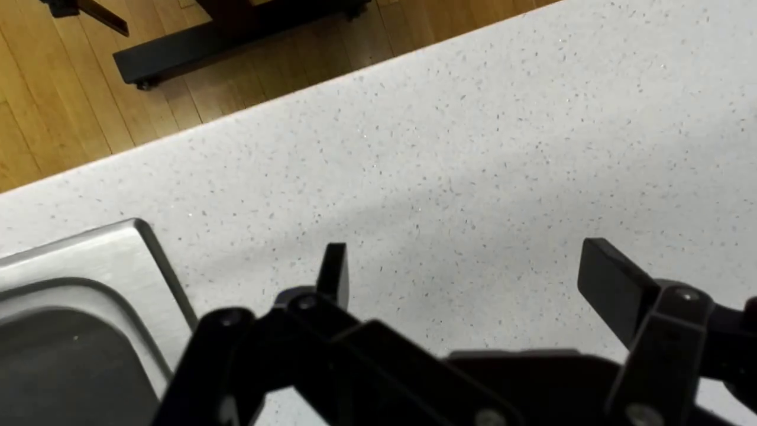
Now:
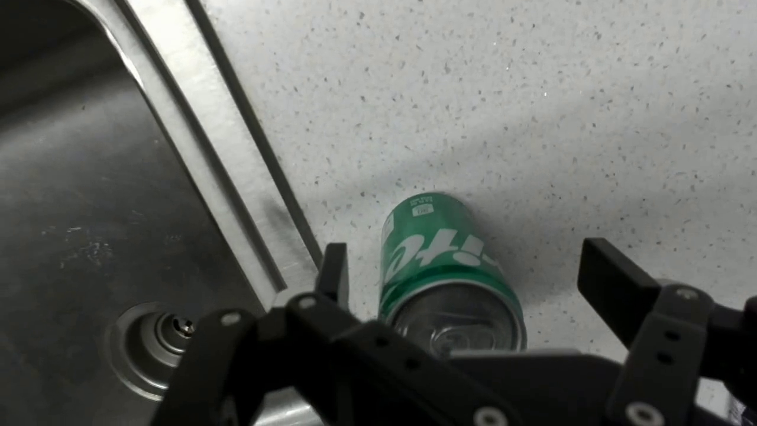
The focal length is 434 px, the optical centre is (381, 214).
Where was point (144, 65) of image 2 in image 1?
[153, 371]
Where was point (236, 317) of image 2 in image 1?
on the gripper
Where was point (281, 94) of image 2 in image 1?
hidden
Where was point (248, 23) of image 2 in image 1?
hidden
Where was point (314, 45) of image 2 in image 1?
hidden
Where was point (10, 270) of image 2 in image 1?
out of view
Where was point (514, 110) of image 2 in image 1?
hidden
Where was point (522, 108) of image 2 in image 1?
hidden
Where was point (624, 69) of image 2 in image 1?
hidden
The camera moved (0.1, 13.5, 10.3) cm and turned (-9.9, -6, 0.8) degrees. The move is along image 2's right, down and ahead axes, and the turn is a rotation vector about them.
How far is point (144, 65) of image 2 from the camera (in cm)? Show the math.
Match in image 1: (153, 371)
Lens distortion: small
With the camera's turn undone = (153, 371) rotated by (9.9, 6, -0.8) degrees = (218, 288)
Shift in y = 288 - 65 = 223 px
Pixels from centre = 288 - 214 = 74 px
Depth = (focal length * move down - pixels from centre * move ahead) / shift = (434 * 13.5 - 74 * 10.3) / 223 = (5859 - 762.2) / 223 = 5096.8 / 223 = 22.9 cm
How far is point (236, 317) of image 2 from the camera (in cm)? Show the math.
Match in image 1: it moves with the camera, so can't triangulate
Depth by eye ~ 10.9 cm
